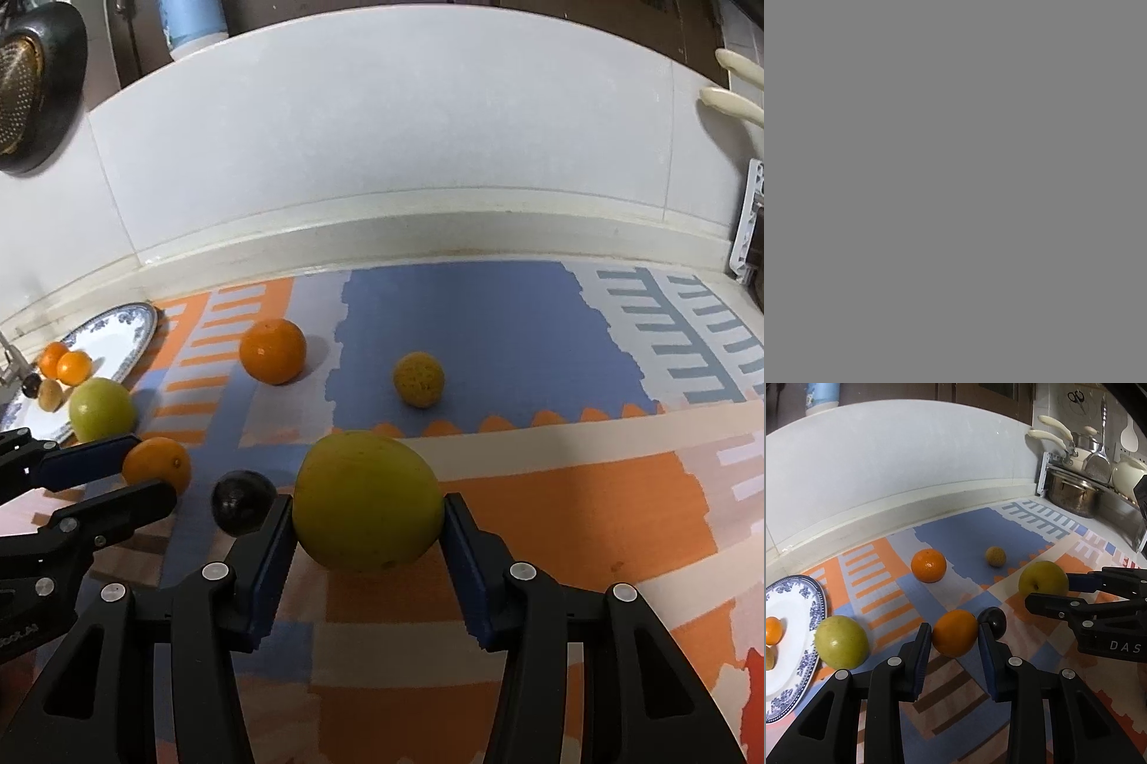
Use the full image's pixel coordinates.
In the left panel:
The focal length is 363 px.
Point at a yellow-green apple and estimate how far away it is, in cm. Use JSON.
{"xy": [367, 500], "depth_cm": 9.3}
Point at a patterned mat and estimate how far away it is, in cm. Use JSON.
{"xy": [569, 506], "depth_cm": 13.5}
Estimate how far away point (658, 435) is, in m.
0.15
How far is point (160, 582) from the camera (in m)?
0.13
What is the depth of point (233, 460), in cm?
17.9
